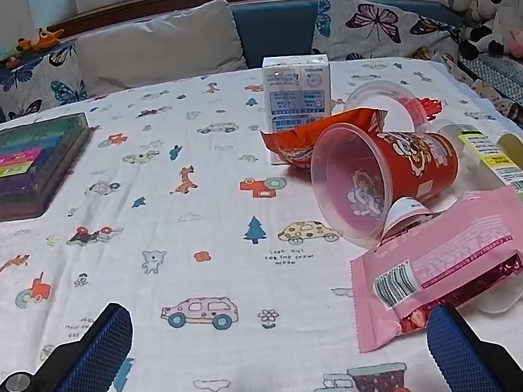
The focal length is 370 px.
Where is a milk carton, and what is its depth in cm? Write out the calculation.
Position in the image: (298, 79)
Opposite edges: (264, 94), (329, 91)
Apparent span = sqrt((329 - 264)^2 + (94 - 91)^2) = 65 px
Real span ≈ 6.1 cm
Depth = focal length * real span / apparent span = 370 * 6.1 / 65 = 34.7 cm
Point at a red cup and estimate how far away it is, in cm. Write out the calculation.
Position in the image: (360, 171)
Opposite edges: (312, 180), (439, 194)
Apparent span = sqrt((439 - 312)^2 + (194 - 180)^2) = 128 px
Real span ≈ 11.0 cm
Depth = focal length * real span / apparent span = 370 * 11.0 / 128 = 31.8 cm
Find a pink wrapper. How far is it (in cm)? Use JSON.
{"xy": [482, 240], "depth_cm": 17.1}
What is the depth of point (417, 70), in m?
0.623
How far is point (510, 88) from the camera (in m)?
1.051
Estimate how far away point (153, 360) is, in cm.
21.1
